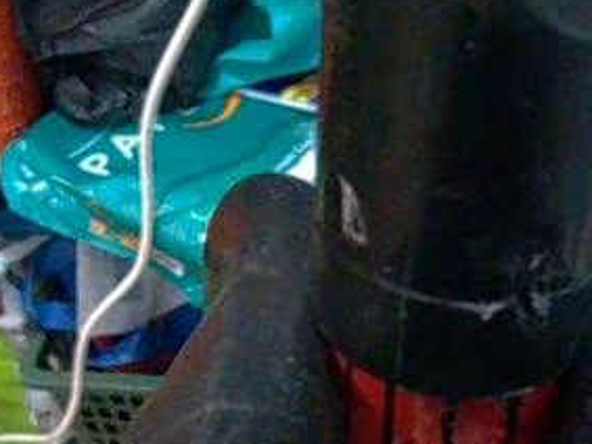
Find out if the surface at 147,361 is farther than 200 centimeters from the camera
A. Yes
B. No
B
How far are the surface at 157,432 and the surface at 147,250 from each other?
A. 9.3 centimeters
B. 45.6 centimeters
C. 26.8 centimeters
D. 15.8 centimeters
B
which of the surface at 339,317 and the surface at 231,38 does the camera see from farther away
A. the surface at 339,317
B. the surface at 231,38
B
